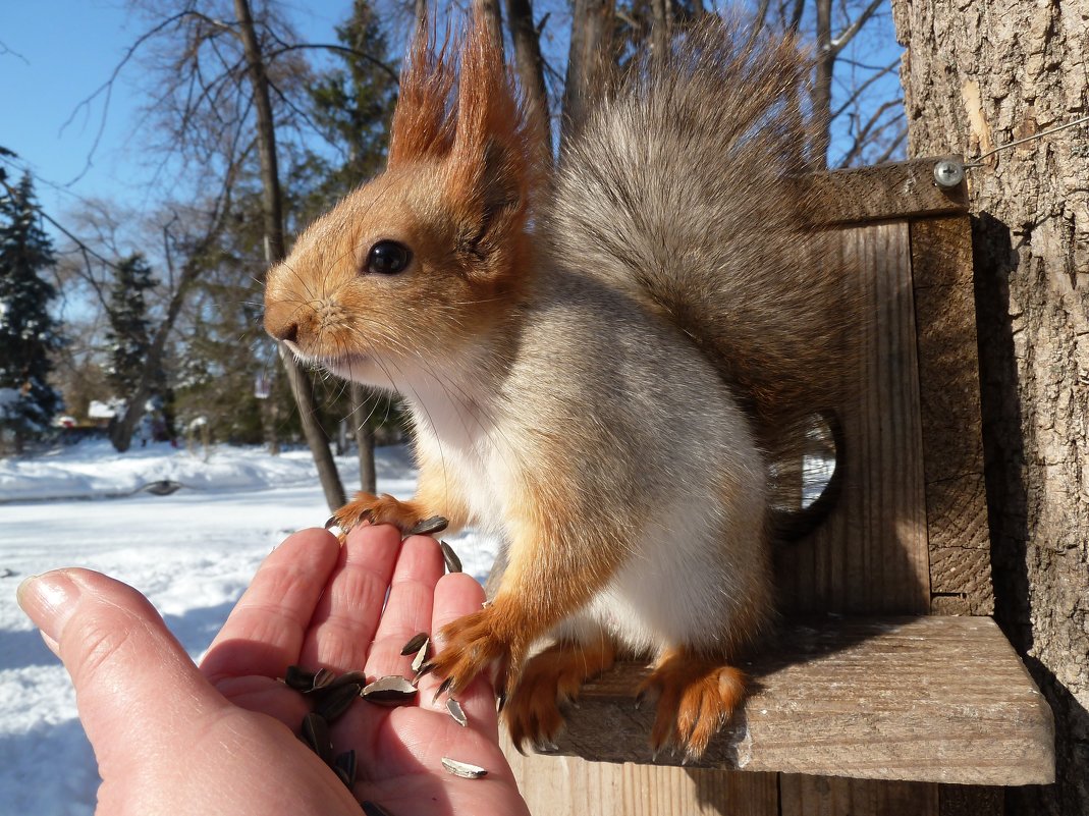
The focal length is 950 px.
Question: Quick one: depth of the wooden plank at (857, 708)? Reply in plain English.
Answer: Measured from the camera, the wooden plank at (857, 708) is 310 mm away.

